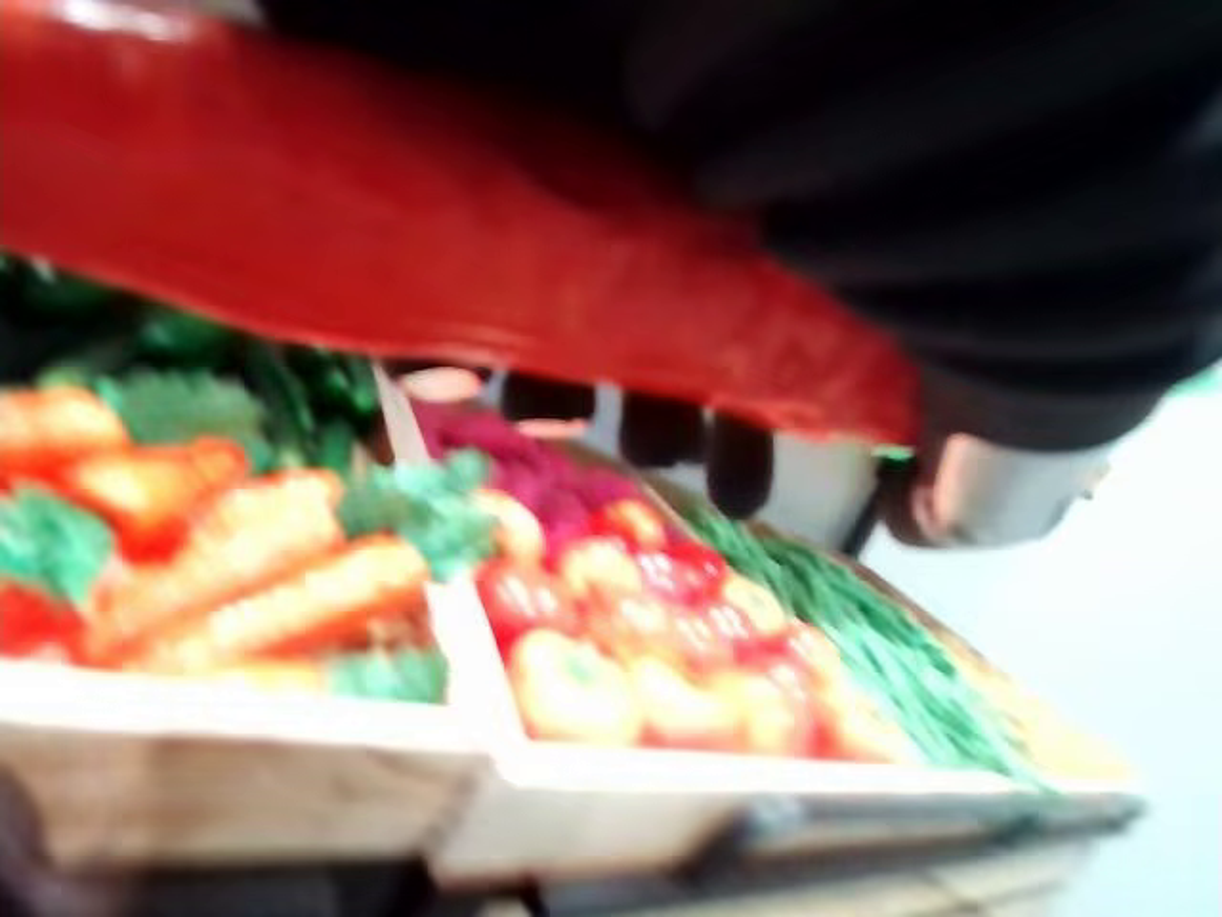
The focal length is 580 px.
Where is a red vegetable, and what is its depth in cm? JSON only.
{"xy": [478, 251], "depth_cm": 7.4}
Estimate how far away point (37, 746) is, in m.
0.088
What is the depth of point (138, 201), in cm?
6.2
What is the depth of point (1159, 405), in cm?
6.8
